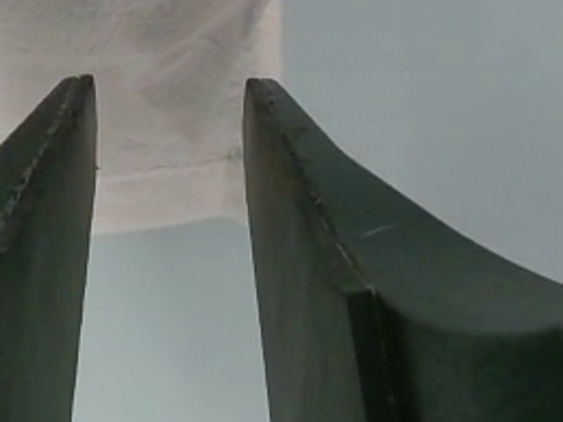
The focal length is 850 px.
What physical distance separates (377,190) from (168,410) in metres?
0.12

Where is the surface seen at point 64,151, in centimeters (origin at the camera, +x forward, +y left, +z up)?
(11.3, 3.0, 0.8)

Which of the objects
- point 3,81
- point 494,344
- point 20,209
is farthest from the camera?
point 3,81

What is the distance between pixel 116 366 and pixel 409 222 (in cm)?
12.2

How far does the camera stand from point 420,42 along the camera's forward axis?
6.55 inches

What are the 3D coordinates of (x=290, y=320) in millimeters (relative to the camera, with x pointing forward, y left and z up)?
(105, -1, -13)

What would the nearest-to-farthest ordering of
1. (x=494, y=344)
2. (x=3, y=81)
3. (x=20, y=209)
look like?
(x=494, y=344)
(x=20, y=209)
(x=3, y=81)

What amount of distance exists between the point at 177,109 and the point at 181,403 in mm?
75

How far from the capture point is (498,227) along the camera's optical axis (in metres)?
0.19

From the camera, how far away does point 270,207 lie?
124 millimetres

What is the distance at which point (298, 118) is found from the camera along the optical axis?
4.99 inches

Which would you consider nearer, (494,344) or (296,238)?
(494,344)

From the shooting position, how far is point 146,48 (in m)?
0.16

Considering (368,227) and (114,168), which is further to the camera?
(114,168)

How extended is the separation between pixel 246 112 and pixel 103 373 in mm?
83

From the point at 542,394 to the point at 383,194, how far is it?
2.23 inches

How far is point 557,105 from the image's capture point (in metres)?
0.18

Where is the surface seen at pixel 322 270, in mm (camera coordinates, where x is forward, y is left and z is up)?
(84, -4, -6)

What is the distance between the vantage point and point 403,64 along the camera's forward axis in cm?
16.8

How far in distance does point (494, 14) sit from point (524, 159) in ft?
0.11

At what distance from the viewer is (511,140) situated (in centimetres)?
17.9

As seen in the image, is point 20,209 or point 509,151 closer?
point 20,209

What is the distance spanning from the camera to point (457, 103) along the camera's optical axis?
174mm
